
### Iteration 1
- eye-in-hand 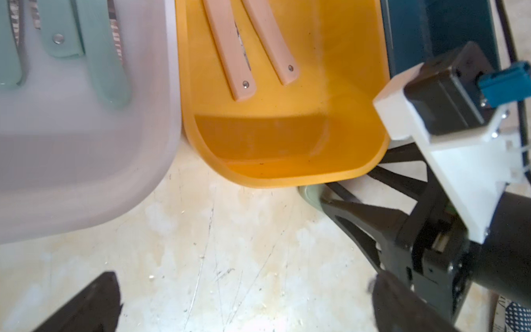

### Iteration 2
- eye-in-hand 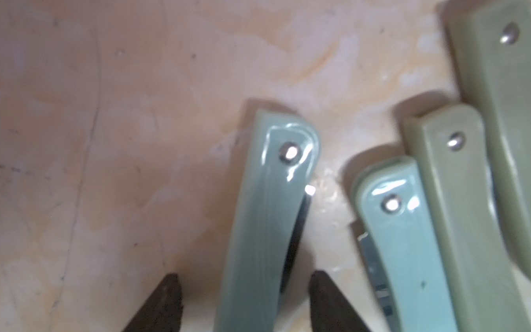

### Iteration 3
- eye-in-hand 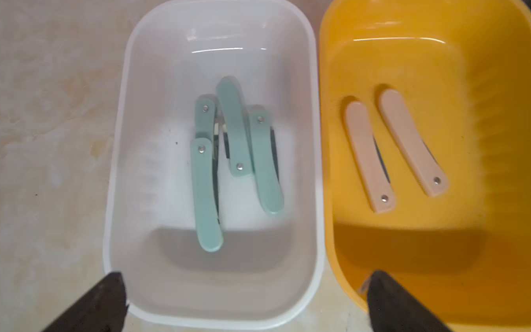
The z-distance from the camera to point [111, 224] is twenty centimetres.
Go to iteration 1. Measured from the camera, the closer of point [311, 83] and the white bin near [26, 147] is the white bin near [26, 147].
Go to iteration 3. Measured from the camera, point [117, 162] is twenty centimetres away.
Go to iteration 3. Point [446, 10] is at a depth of twenty-four centimetres.
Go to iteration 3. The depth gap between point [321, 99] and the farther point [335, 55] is seven centimetres.
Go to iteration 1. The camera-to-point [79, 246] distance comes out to seventeen centimetres.
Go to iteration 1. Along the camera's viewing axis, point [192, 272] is twenty centimetres out.
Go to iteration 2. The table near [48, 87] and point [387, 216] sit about eleven centimetres from each other.
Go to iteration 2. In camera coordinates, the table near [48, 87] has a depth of seven centimetres.
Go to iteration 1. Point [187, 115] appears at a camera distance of fourteen centimetres.
